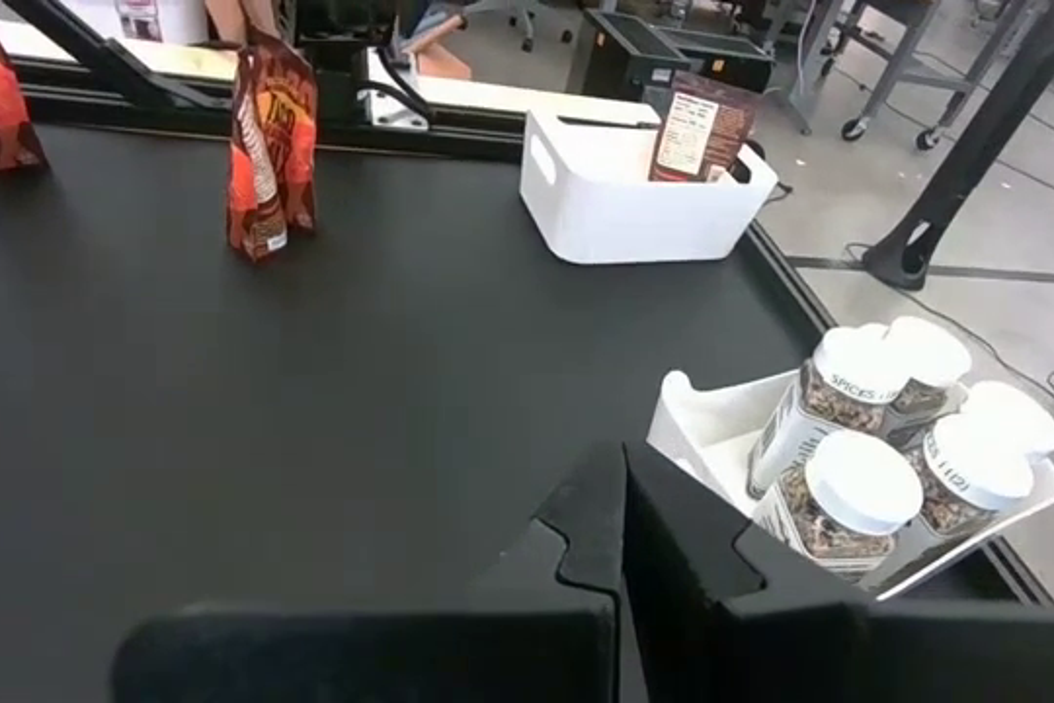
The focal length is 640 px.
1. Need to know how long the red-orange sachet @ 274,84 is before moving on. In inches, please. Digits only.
5.4
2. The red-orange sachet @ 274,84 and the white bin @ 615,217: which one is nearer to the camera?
red-orange sachet
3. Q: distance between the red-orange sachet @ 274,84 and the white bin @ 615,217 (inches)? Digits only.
10.0
